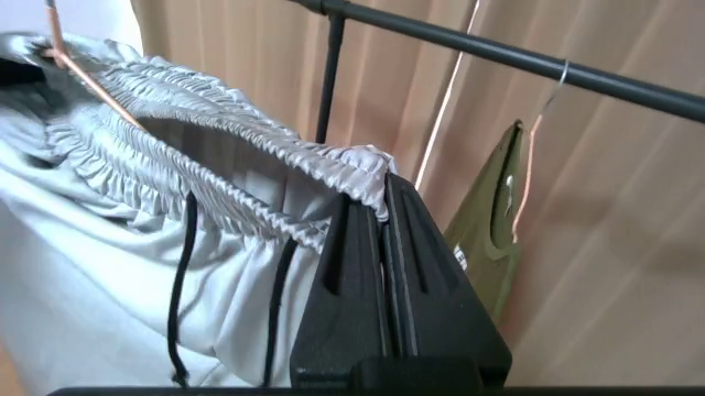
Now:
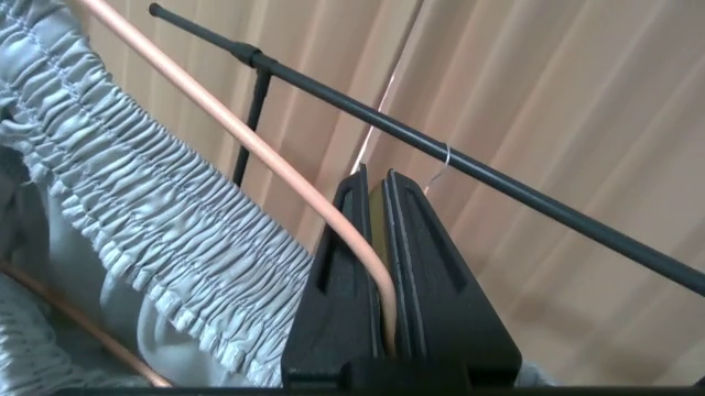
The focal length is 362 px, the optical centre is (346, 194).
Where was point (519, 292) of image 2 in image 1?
[652, 239]
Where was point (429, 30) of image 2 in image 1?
out of view
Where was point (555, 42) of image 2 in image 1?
out of view
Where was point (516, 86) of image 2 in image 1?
out of view
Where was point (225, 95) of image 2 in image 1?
[295, 60]
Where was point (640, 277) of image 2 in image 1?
out of view
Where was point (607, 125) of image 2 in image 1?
out of view
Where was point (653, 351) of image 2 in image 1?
out of view
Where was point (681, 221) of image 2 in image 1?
out of view
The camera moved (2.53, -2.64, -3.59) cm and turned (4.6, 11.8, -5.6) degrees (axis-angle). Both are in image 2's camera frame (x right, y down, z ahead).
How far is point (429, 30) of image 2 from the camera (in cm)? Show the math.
Same point in image 1: out of view, so can't triangulate
Depth ≈ 62.0 cm
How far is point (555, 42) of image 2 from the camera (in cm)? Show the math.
Same point in image 1: out of view, so can't triangulate
Depth ≈ 55.7 cm
